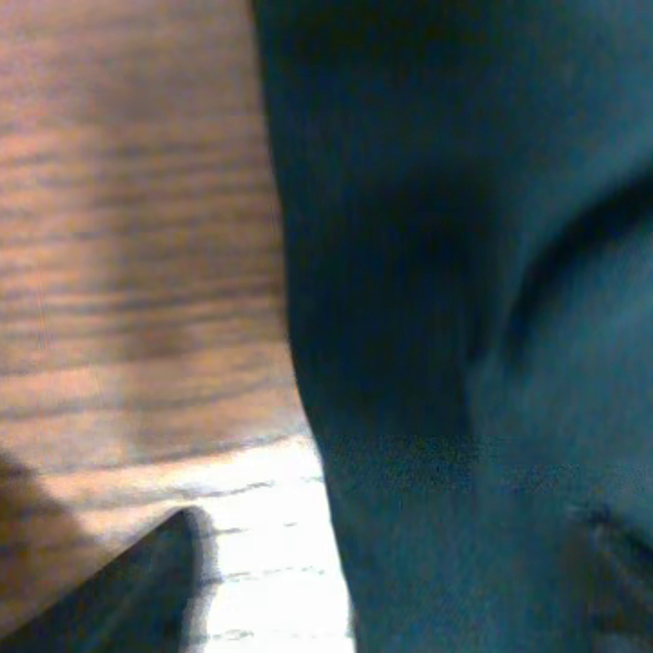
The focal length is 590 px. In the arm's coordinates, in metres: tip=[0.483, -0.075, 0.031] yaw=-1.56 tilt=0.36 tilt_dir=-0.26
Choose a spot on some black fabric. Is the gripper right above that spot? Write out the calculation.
Black fabric: pixel (624, 191)
Going straight down, the gripper lands at: (368, 458)
Offset right in the image ≈ 0.056 m
Offset up in the image ≈ 0.060 m
Image right, in the arm's axes = (cos(yaw), sin(yaw)) = (cos(-1.56), sin(-1.56)) = (0.011, -1.000)
Image up, in the arm's axes = (-sin(yaw), cos(yaw)) = (1.000, 0.011)
Move = offset right · image right + offset up · image up = 0.056 · (0.011, -1.000) + 0.060 · (1.000, 0.011) = (0.061, -0.055) m
Target = tip + move = (0.483, -0.075) + (0.061, -0.055) = (0.544, -0.130) m
Length of the move = √(0.061² + (-0.055)²) = 0.082 m
Lined up (within 0.02 m)? 0.082 ≥ 0.02, so no
